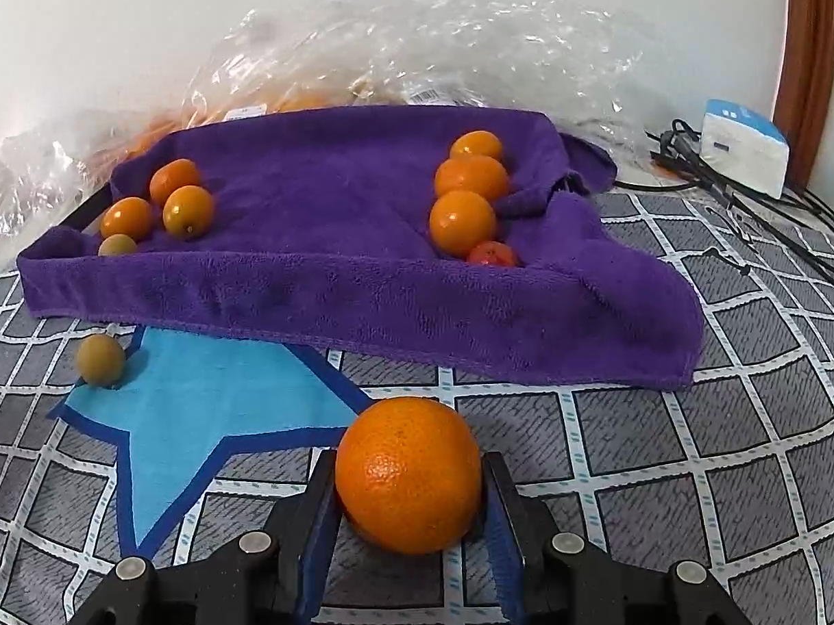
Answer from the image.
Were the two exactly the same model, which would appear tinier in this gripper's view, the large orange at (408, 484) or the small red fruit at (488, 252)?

The small red fruit.

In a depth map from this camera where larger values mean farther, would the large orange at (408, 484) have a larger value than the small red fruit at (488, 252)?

No.

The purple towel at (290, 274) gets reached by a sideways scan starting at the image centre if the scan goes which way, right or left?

Left.

